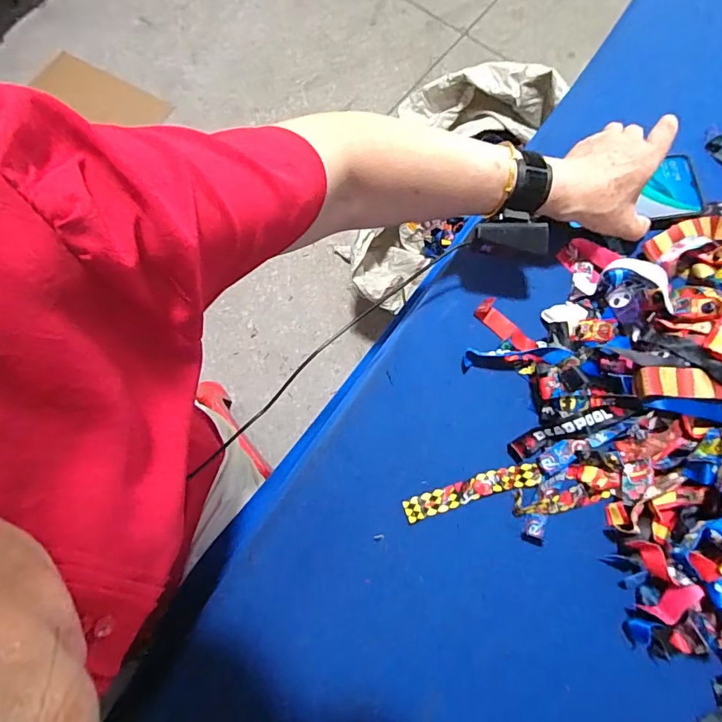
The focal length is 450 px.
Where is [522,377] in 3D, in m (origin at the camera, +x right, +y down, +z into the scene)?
(0.164, 0.017, 0.455)

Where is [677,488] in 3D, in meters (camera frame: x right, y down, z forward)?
(0.283, 0.114, 0.396)

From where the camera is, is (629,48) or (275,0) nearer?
(629,48)

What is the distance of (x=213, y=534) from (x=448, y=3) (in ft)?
6.361

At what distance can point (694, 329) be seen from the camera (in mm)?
417

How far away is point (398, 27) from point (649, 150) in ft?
4.881

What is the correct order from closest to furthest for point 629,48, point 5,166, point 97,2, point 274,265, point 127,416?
point 5,166 → point 127,416 → point 629,48 → point 274,265 → point 97,2

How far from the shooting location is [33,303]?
192 millimetres

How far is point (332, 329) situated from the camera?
1.236 metres

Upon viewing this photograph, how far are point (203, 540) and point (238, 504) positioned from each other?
5.0 cm

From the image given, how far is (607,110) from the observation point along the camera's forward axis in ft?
1.792

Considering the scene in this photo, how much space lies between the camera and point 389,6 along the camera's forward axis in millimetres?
1584

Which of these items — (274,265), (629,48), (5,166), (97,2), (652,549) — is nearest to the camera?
(5,166)

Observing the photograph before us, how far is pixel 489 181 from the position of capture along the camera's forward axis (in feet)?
1.273

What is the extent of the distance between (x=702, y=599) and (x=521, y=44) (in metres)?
1.787

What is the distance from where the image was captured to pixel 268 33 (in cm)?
153.1

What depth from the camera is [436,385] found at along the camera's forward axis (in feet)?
1.486

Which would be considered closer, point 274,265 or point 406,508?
point 406,508

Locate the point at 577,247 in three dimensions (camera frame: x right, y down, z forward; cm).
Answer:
(23.2, -12.0, 48.1)

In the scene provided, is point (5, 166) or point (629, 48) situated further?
point (629, 48)

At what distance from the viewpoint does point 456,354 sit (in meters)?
0.456

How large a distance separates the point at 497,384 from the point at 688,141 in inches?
15.27

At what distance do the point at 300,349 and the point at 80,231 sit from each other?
102.0 centimetres
